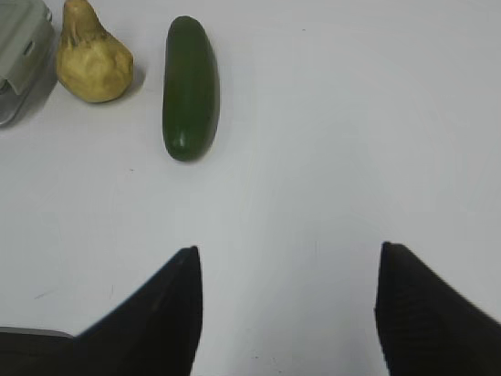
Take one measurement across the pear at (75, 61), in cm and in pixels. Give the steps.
Actual span: about 6.1 cm
Opposite edges: (57, 77), (109, 33)
Span in the image = sqrt((109 - 57)^2 + (77 - 33)^2) = 68 px
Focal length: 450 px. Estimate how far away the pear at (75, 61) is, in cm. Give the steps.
Depth = focal length * actual span / span in the image = 450 * 6.1 / 68 = 40.4 cm
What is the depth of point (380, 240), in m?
0.37
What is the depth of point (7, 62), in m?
0.38
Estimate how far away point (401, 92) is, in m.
0.46
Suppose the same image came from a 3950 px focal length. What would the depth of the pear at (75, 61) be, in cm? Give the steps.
Depth = focal length * actual span / span in the image = 3950 * 6.1 / 68 = 354.3 cm
